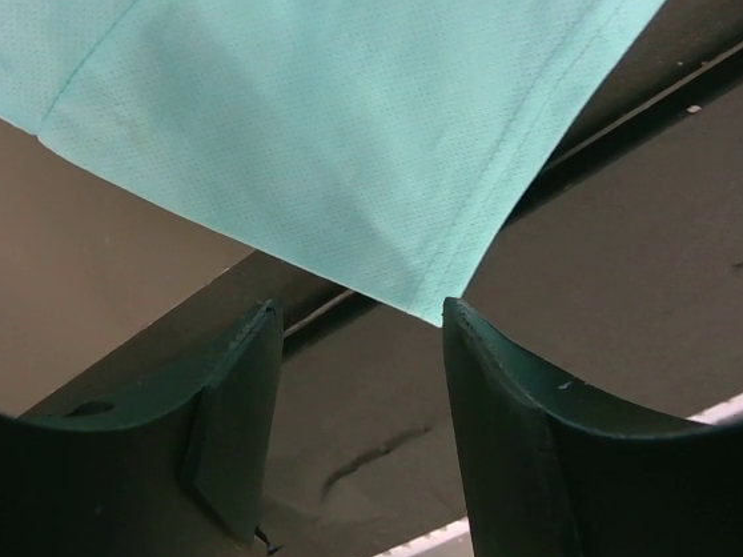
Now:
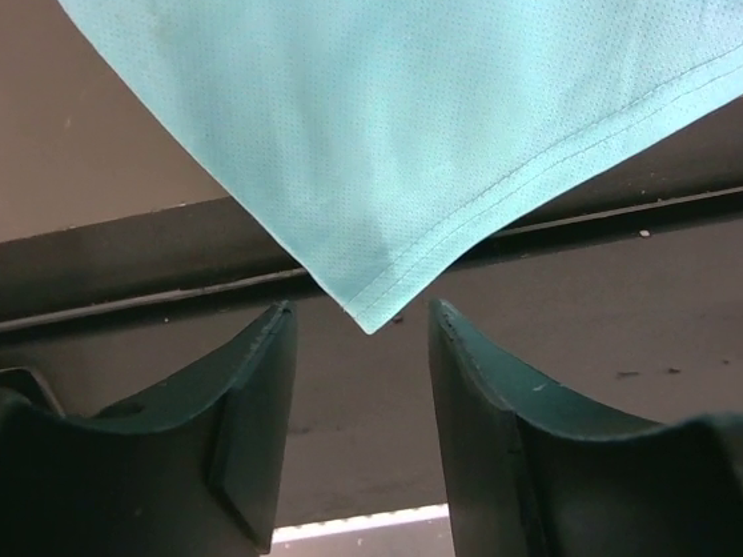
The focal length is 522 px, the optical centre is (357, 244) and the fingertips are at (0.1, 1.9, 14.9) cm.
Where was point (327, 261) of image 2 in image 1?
[372, 276]
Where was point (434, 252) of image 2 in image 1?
[476, 226]
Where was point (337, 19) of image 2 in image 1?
[276, 50]
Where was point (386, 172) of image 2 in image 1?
[391, 168]
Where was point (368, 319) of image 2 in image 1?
[434, 314]
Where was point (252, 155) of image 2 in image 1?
[259, 205]
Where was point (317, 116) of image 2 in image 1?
[301, 145]
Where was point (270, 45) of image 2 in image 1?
[230, 102]
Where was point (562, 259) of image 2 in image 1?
[614, 172]
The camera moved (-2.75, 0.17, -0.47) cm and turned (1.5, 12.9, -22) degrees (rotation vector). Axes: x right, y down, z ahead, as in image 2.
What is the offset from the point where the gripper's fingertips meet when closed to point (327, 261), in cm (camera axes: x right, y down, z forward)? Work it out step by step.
Same point in image 1: (372, 276)
Lens distortion: small
Without the rotation = (372, 276) rotated by (-1.5, -12.9, 22) degrees = (240, 271)
Parallax in x = 240 - 327 = -87 px
Pixels from centre = 240 - 357 = -117 px
Depth = (focal length * move right - pixels from centre * move ahead) / parallax = (522 * (-2.75) - (-117) * (-0.47)) / (-87) = (-1435.5 - 54.99) / (-87) = -1490.49 / (-87) = 17.1 cm
Right of the camera = (x - centre x) * depth / focal length = (327 - 357) * 17.1 / 522 = -1.0 cm
Down from the camera = (y - centre y) * depth / focal length = (261 - 244) * 17.1 / 522 = 0.6 cm
Offset = (right, down, depth) - fingertips = (-1.0, 0.6, 17.1) - (0.1, 1.9, 14.9) = (-1.1, -1.3, 2.2) cm
Would closing now pinch that exact spot? no
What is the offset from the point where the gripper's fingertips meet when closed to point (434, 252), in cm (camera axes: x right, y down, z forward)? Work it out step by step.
Same point in image 1: (476, 226)
Lens distortion: small
Without the rotation = (476, 226) rotated by (-1.5, -12.9, 22) degrees = (355, 262)
Parallax in x = 355 - 434 = -79 px
Pixels from centre = 355 - 357 = -2 px
Depth = (focal length * move right - pixels from centre * move ahead) / parallax = (522 * (-2.75) - (-2) * (-0.47)) / (-79) = (-1435.5 - 0.94) / (-79) = -1436.44 / (-79) = 18.2 cm
Right of the camera = (x - centre x) * depth / focal length = (434 - 357) * 18.2 / 522 = 2.7 cm
Down from the camera = (y - centre y) * depth / focal length = (252 - 244) * 18.2 / 522 = 0.3 cm
Offset = (right, down, depth) - fingertips = (2.7, 0.3, 18.2) - (0.1, 1.9, 14.9) = (2.6, -1.6, 3.3) cm
Would closing now pinch that exact spot? no
